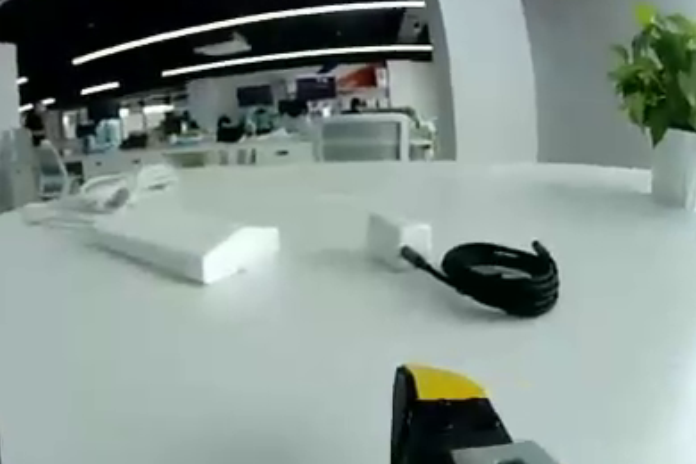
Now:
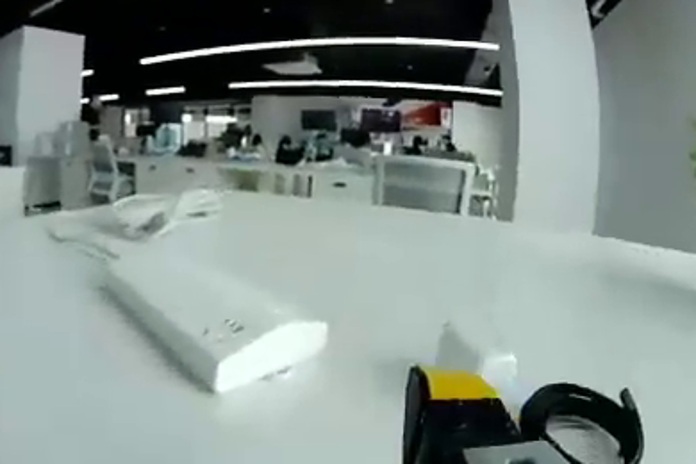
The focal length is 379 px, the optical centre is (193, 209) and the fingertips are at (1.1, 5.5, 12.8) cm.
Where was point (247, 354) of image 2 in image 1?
[222, 251]
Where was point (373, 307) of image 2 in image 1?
[319, 225]
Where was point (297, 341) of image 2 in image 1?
[258, 243]
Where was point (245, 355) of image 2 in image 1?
[221, 252]
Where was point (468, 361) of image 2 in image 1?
[390, 235]
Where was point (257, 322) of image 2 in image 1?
[226, 231]
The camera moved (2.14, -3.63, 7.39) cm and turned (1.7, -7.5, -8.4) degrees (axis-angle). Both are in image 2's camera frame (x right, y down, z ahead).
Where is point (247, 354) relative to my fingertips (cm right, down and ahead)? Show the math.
Match in image 1: (222, 251)
Lens distortion: too large to triangulate
Estimated depth ≈ 20.1 cm
Right of the camera ≈ 3.0 cm
Down from the camera ≈ 8.2 cm
Offset = (right, down, depth) − fingertips = (3.0, 8.2, 20.1) − (1.1, 5.5, 12.8) = (1.9, 2.7, 7.3) cm
Between the fingers? no
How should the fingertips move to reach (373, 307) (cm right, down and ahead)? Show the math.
Match in image 1: (319, 225)
Lens distortion: too large to triangulate
Estimated depth ≈ 31.0 cm
Right of the camera ≈ 16.5 cm
Down from the camera ≈ 9.0 cm
Offset = (right, down, depth) − fingertips = (16.5, 9.0, 31.0) − (1.1, 5.5, 12.8) = (15.4, 3.5, 18.2) cm
Between the fingers? no
